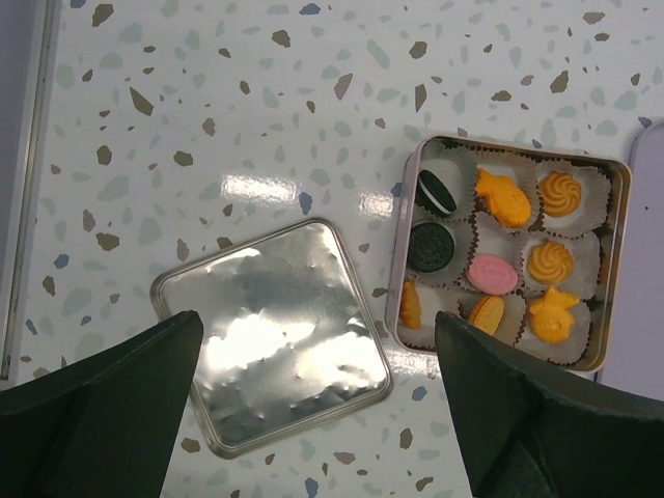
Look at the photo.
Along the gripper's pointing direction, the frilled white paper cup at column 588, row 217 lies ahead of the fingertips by 187 millimetres.
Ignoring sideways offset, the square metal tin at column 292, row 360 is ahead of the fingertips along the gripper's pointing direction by 99 millimetres.
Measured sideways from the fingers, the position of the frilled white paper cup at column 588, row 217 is 239 millimetres right.
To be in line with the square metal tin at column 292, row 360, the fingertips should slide 35 millimetres left.
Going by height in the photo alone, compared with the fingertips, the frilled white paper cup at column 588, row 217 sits higher.
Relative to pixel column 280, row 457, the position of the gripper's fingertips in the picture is higher.
